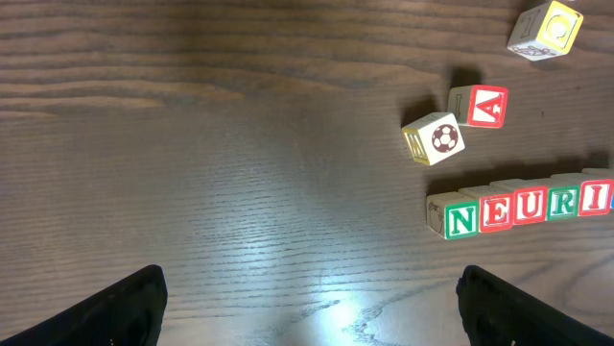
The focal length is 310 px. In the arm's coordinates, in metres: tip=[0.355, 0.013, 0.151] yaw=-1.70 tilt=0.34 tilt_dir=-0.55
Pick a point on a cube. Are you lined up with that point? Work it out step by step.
Cube: at (547, 28)
Where the gripper would land: (279, 186)
Error right in the picture ≈ 0.196 m
Error up in the picture ≈ 0.121 m
Picture right, in the arm's axes = (cos(yaw), sin(yaw)) = (cos(-1.70), sin(-1.70)) = (-0.129, -0.992)
Picture up, in the arm's axes = (-sin(yaw), cos(yaw)) = (0.992, -0.129)
Move = error right · picture right + error up · picture up = 0.196 · (-0.129, -0.992) + 0.121 · (0.992, -0.129) = (0.095, -0.210) m
Target = tip + move = (0.355, 0.013) + (0.095, -0.210) = (0.450, -0.197) m
Distance to move = √(0.095² + (-0.210)²) = 0.230 m
Lined up (within 0.02 m)? 0.230 ≥ 0.02, so no
